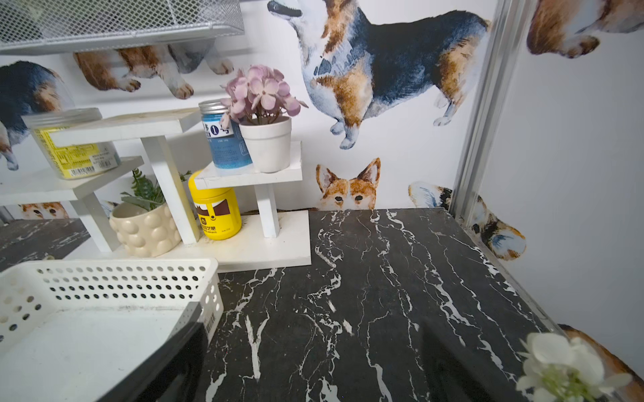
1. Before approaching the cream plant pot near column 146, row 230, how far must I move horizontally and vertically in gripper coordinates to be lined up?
In gripper coordinates, pointing the fingers straight at the cream plant pot near column 146, row 230 calls for a shift of 284 mm left and 121 mm down.
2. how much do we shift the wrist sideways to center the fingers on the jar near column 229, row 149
Maybe 120 mm left.
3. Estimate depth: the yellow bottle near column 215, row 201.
395 mm, roughly.
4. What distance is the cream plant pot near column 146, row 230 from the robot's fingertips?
Around 402 mm to the cream plant pot near column 146, row 230.
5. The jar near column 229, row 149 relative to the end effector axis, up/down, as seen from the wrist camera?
Offset is 9 mm up.
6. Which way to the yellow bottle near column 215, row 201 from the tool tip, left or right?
Left.
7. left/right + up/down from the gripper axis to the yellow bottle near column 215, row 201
The sideways and vertical offset from the gripper's axis to the yellow bottle near column 215, row 201 is 172 mm left and 86 mm down.
